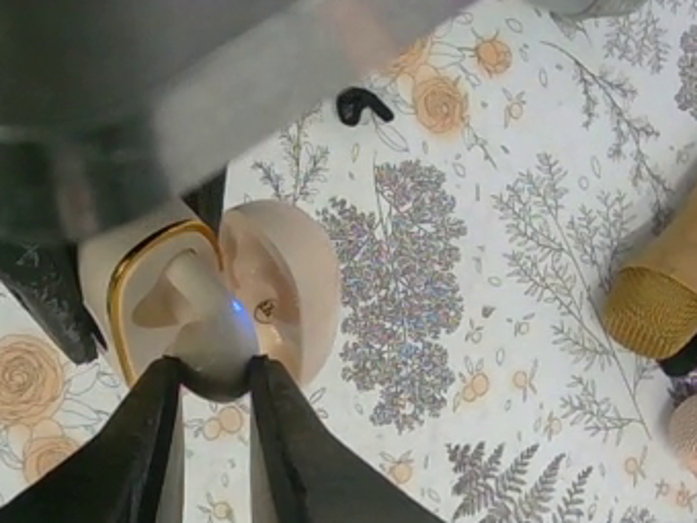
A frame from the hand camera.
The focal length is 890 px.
Of the spot at pixel column 105, row 472 and the spot at pixel column 591, row 150, which has the smaller depth?
A. the spot at pixel column 591, row 150
B. the spot at pixel column 105, row 472
B
Which is further into the scene, the spot at pixel column 628, row 370 or the spot at pixel column 275, row 290?
A. the spot at pixel column 628, row 370
B. the spot at pixel column 275, row 290
A
What depth would a depth sensor at the camera report for the spot at pixel column 652, row 220?
A. 98.0 centimetres
B. 50.5 centimetres
C. 26.0 centimetres
D. 13.4 centimetres
B
How far do you reckon the spot at pixel column 540, row 199 is from the spot at pixel column 105, row 472?
A. 40.5 centimetres
B. 83.2 centimetres
C. 19.7 centimetres
D. 170.8 centimetres
A
Report the depth value at the spot at pixel column 558, row 480.
A. 48.7 centimetres
B. 24.3 centimetres
A
The spot at pixel column 275, row 290 from the spot at pixel column 558, row 480, distance?
A. 118.5 centimetres
B. 66.5 centimetres
C. 37.3 centimetres
C
How far is the spot at pixel column 591, row 150 to the spot at pixel column 652, row 220?
A. 5.5 centimetres
B. 1.5 centimetres
C. 2.9 centimetres
D. 10.4 centimetres
A
